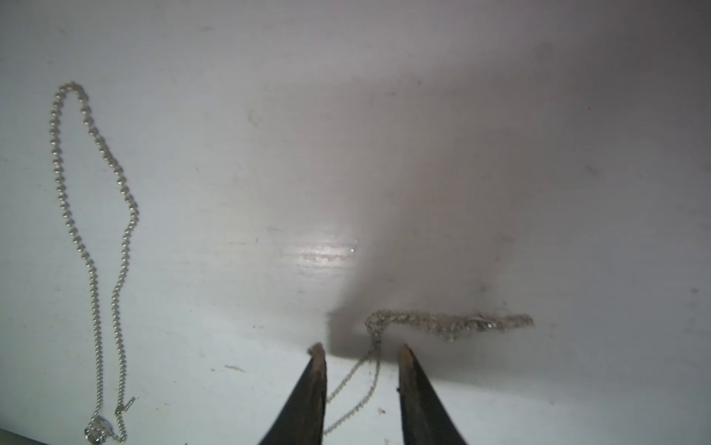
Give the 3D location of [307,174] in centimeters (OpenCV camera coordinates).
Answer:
(-1.6, -1.4, 8.0)

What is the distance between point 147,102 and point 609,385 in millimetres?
177

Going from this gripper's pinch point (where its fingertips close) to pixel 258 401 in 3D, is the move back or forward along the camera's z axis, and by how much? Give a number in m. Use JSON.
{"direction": "forward", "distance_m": 0.029}

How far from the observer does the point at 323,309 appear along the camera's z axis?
0.317 ft

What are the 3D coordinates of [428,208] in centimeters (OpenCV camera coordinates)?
(2.1, -0.4, 7.6)

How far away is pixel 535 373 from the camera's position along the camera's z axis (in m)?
0.086

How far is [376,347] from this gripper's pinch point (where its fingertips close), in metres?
0.008

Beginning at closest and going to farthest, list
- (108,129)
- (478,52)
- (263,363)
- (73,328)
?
(478,52) < (108,129) < (263,363) < (73,328)

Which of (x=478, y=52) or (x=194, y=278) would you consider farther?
(x=194, y=278)

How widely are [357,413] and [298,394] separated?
5.5cm

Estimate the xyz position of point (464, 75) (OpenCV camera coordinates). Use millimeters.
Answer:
(27, -34, 63)

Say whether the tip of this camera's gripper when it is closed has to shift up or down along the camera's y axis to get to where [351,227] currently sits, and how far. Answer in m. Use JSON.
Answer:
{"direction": "up", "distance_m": 0.049}

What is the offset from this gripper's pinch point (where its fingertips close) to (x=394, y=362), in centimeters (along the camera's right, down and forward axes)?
(1.4, 0.1, 0.3)

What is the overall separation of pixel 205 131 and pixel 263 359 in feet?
0.301

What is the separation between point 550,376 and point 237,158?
0.416ft

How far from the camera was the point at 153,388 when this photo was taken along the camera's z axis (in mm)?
140

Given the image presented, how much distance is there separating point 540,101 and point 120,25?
0.404 ft

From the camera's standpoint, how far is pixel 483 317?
0.274 feet

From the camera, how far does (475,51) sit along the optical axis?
0.061m

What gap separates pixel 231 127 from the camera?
80mm

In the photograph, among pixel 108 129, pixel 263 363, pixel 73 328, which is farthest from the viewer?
pixel 73 328

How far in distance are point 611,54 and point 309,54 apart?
7.2 cm

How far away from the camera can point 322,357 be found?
0.089 m

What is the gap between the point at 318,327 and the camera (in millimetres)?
100

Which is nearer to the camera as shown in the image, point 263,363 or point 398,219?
point 398,219

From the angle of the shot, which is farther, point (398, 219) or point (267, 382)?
point (267, 382)

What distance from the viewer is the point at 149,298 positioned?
116 millimetres
